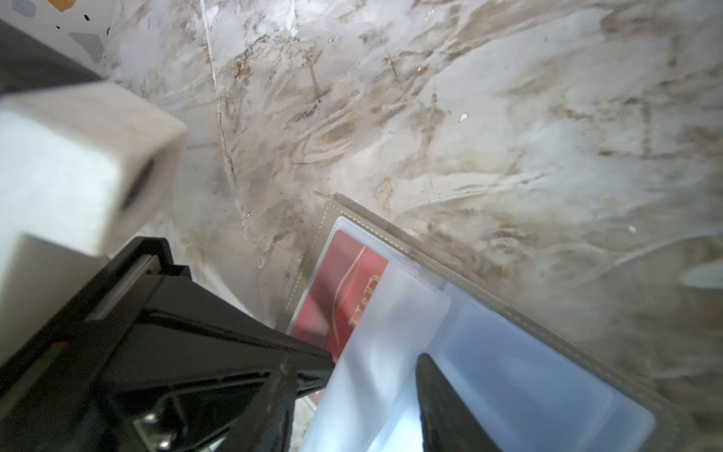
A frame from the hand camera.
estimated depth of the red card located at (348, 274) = 14 centimetres
